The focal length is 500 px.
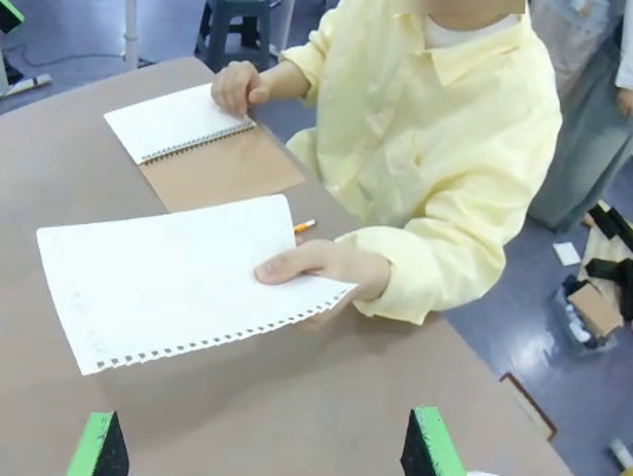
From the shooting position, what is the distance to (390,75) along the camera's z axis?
0.67 m

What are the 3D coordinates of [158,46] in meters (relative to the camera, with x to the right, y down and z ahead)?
(-0.827, -1.045, 2.477)

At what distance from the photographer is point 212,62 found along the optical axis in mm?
2267

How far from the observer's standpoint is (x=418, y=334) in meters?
0.61

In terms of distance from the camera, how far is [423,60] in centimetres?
62.5

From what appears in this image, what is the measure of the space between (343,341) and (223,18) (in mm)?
1923

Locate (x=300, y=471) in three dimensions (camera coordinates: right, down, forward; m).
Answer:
(-0.013, 0.237, 0.473)

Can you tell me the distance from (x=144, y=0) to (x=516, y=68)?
2921 mm

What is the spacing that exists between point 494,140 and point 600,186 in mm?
1654

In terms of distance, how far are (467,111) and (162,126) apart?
46.0 cm

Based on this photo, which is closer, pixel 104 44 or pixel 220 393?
pixel 220 393

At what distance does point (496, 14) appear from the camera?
0.56 metres

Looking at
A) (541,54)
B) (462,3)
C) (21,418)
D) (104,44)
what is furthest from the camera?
(104,44)

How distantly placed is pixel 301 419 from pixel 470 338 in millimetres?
1360

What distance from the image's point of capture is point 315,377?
0.55m

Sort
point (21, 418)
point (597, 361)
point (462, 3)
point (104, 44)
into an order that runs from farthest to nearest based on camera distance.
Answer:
point (104, 44) → point (597, 361) → point (462, 3) → point (21, 418)

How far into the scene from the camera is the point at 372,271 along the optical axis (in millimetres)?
495

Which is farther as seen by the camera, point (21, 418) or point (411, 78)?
point (411, 78)

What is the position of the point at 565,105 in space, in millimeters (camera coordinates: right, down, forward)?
(985, -532, 1770)

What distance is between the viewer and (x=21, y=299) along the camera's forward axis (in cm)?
52.5

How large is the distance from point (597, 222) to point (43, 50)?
3060 mm

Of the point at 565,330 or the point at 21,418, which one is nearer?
the point at 21,418

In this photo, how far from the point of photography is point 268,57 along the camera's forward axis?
2.45 meters
